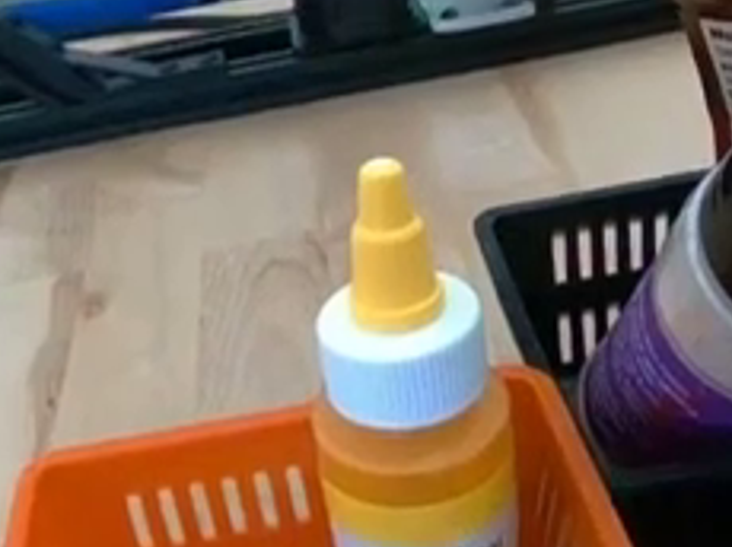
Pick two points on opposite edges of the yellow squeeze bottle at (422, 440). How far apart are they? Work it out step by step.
Actual size: about 3.2 cm
Opposite edges: (318, 452), (508, 432)
Size in pixels = sqrt((508 - 318)^2 + (452 - 432)^2) = 191 px
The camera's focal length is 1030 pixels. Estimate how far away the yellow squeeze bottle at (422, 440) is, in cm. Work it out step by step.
Depth = focal length * actual size / size in pixels = 1030 * 3.2 / 191 = 17.3 cm
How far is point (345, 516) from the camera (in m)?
0.183
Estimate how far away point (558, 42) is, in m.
0.489
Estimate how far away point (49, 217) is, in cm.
44.5
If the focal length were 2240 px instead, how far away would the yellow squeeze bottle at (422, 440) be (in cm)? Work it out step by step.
Depth = focal length * actual size / size in pixels = 2240 * 3.2 / 191 = 37.5 cm
